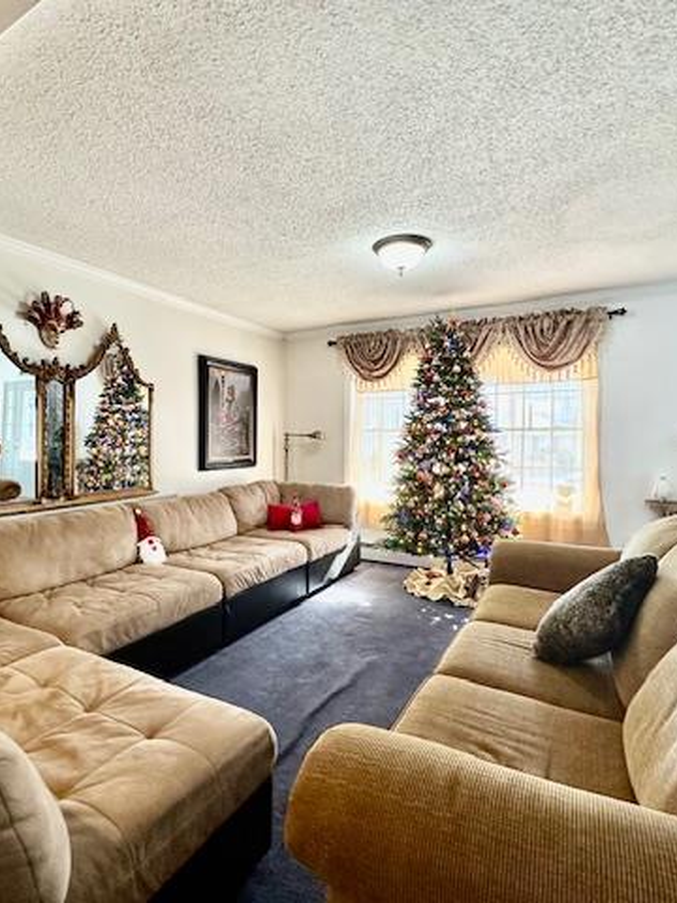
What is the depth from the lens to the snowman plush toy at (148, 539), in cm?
330.7
